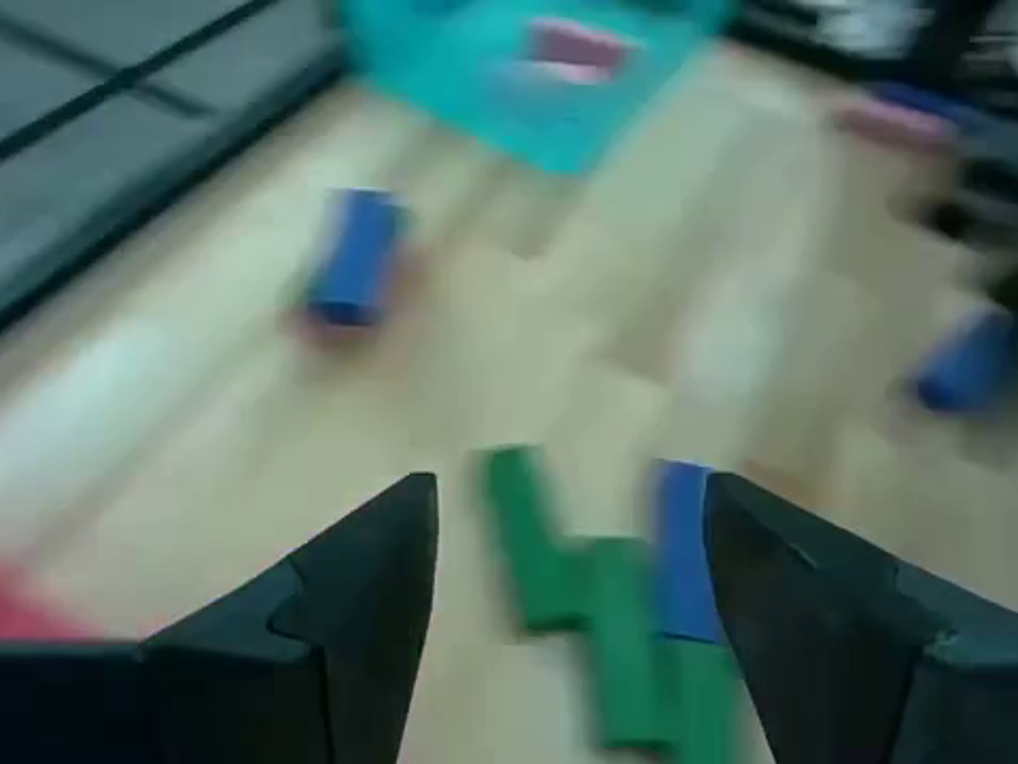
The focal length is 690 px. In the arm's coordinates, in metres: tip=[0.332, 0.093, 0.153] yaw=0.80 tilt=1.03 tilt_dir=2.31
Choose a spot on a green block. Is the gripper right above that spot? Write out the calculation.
Green block: at (541, 569)
Where the gripper would land: (497, 740)
Gap right in the image: about 0.014 m
Gap up in the image: about 0.056 m
Image right, in the arm's axes = (cos(yaw), sin(yaw)) = (cos(0.80), sin(0.80)) = (0.697, 0.717)
Image up, in the arm's axes = (-sin(yaw), cos(yaw)) = (-0.717, 0.697)
Move = gap right * image right + gap up * image up = 0.014 * (0.697, 0.717) + 0.056 * (-0.717, 0.697) = (-0.030, 0.049) m
New position = tip + move = (0.332, 0.093) + (-0.030, 0.049) = (0.302, 0.142) m
Distance to move = sqrt((-0.030)^2 + 0.049^2) = 0.057 m
Lined up (within 0.02 m)? 0.057 >= 0.02, so no
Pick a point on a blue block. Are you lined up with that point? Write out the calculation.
Blue block: at (688, 614)
Where the gripper would land: (497, 740)
Gap right in the image: about 0.068 m
Gap up in the image: about 0.040 m
Image right, in the arm's axes = (cos(yaw), sin(yaw)) = (cos(0.80), sin(0.80)) = (0.697, 0.717)
Image up, in the arm's axes = (-sin(yaw), cos(yaw)) = (-0.717, 0.697)
Move = gap right * image right + gap up * image up = 0.068 * (0.697, 0.717) + 0.040 * (-0.717, 0.697) = (0.019, 0.077) m
New position = tip + move = (0.332, 0.093) + (0.019, 0.077) = (0.351, 0.170) m
Distance to move = sqrt(0.019^2 + 0.077^2) = 0.079 m
Lined up (within 0.02 m)? 0.079 >= 0.02, so no
